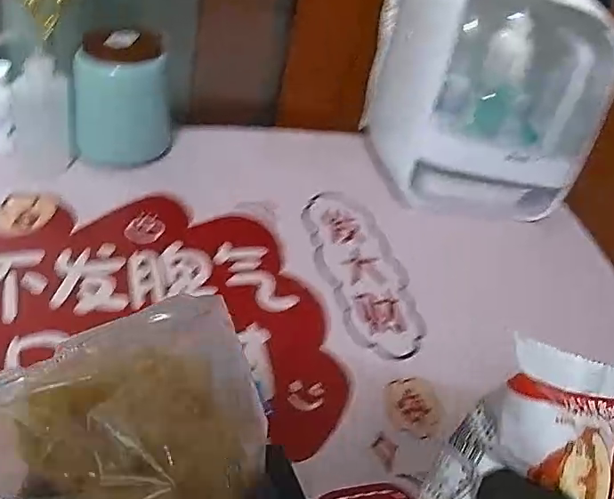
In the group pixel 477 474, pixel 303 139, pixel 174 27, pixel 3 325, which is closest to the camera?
pixel 477 474

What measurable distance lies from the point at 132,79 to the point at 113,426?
1.597 feet

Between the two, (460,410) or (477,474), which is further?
(460,410)

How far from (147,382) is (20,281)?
1.285 feet

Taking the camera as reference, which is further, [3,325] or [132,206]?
[132,206]

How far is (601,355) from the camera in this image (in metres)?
0.548

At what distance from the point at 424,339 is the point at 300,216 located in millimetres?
183

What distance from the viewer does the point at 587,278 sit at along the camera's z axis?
0.644m

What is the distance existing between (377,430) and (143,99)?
0.388m

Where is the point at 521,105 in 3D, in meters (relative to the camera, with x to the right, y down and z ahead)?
(0.258, -0.169, 0.594)

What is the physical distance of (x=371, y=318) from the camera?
49.5 cm

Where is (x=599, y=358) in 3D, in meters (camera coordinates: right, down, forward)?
(0.335, 0.104, 0.542)

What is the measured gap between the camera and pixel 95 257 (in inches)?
18.38

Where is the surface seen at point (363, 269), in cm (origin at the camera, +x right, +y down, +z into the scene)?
(5.6, 1.8, 54.1)

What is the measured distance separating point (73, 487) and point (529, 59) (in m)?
0.633

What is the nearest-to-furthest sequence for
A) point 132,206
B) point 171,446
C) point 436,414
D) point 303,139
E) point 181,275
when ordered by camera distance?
point 171,446
point 436,414
point 181,275
point 132,206
point 303,139

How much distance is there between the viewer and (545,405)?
15.1 cm

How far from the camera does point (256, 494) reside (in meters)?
0.107

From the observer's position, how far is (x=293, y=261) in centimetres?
52.5

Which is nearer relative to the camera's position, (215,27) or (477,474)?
(477,474)

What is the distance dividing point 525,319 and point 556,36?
317 millimetres

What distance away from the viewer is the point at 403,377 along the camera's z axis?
453 millimetres

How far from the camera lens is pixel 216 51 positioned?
66.3cm
